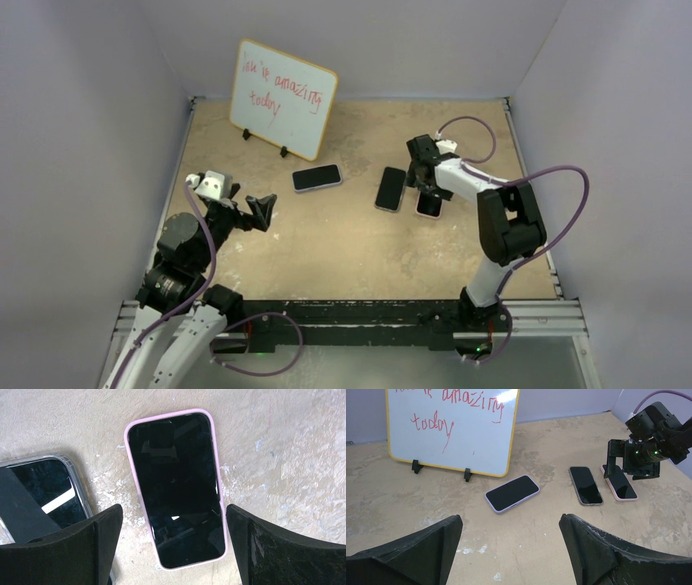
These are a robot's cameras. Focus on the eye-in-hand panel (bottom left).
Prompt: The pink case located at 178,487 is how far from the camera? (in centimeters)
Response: 16.3

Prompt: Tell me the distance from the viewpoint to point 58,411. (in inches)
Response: 5.6

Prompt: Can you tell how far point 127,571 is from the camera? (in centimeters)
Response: 19.4

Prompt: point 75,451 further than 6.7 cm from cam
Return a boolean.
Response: True

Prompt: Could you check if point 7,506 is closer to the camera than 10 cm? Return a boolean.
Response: False

